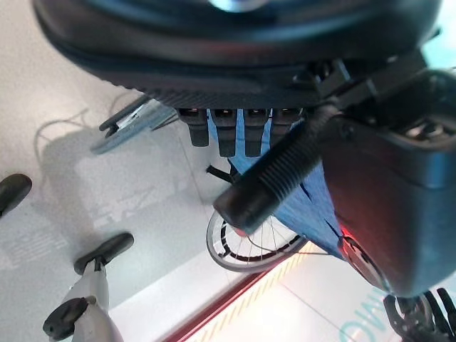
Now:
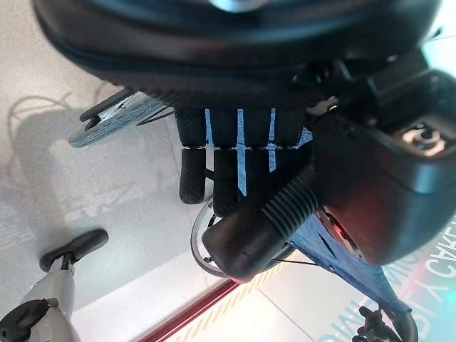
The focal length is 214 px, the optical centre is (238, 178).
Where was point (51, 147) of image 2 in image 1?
[76, 160]
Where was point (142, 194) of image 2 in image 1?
[160, 197]
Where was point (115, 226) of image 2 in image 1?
[139, 229]
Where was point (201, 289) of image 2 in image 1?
[224, 285]
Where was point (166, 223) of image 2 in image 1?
[185, 223]
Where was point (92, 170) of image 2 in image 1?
[114, 179]
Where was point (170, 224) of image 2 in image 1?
[189, 223]
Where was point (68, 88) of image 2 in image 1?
[85, 105]
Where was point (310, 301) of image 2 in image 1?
[332, 291]
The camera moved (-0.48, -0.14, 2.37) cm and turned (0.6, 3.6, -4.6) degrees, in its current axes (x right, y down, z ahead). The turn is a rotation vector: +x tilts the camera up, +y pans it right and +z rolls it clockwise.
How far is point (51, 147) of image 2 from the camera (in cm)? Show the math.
In image 1: (76, 160)
Lens distortion: small
Without the rotation = (76, 160) rotated by (-0.6, -3.6, 4.6) degrees = (56, 147)
Shift in x = 56 − 51 = 5 px, too small to triangulate
Depth by eye ≈ 59.4 cm
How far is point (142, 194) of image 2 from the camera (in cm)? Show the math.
In image 1: (160, 197)
Lens distortion: small
Without the rotation = (160, 197) rotated by (-0.6, -3.6, 4.6) degrees = (143, 193)
Shift in x = 143 − 142 = 1 px, too small to triangulate
Depth by eye ≈ 76.7 cm
